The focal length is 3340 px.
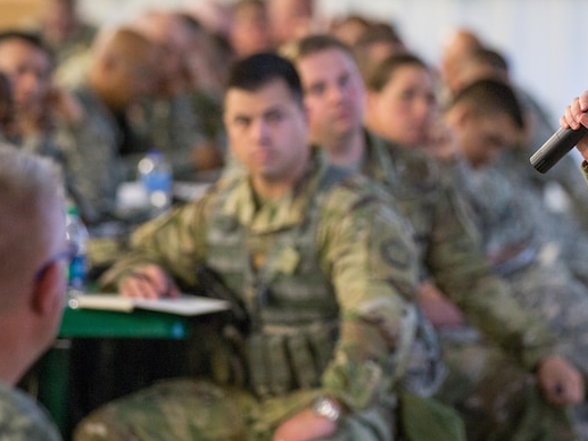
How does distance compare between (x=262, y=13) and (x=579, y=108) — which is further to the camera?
(x=262, y=13)

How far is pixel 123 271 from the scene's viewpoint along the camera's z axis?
836 cm

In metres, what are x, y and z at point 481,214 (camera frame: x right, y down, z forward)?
(0.61, -0.02, 10.79)

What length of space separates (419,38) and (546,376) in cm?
1803

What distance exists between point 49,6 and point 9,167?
18945mm

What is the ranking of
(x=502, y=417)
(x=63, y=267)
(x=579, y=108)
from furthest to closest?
(x=502, y=417) → (x=579, y=108) → (x=63, y=267)

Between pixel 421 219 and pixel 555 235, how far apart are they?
404 cm

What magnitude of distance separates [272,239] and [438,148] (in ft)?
7.99

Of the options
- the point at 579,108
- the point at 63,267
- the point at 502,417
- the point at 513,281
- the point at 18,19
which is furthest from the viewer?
the point at 18,19

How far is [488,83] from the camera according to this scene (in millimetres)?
11412

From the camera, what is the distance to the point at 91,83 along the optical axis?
16258 mm

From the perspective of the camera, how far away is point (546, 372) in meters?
8.54

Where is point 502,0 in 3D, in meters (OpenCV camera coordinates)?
(1.64, -1.73, 26.30)

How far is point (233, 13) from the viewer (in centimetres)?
2180

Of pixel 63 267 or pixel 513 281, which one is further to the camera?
pixel 513 281

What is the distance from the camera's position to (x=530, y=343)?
8.54m

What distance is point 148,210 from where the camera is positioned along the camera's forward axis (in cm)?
1235

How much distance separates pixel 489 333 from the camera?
8.54 m

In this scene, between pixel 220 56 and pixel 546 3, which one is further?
pixel 546 3

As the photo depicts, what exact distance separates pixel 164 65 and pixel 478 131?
5367 mm

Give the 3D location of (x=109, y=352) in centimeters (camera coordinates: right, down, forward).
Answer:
(-55, 39, 990)

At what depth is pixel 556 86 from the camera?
86.7 feet

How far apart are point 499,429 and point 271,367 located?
106 centimetres
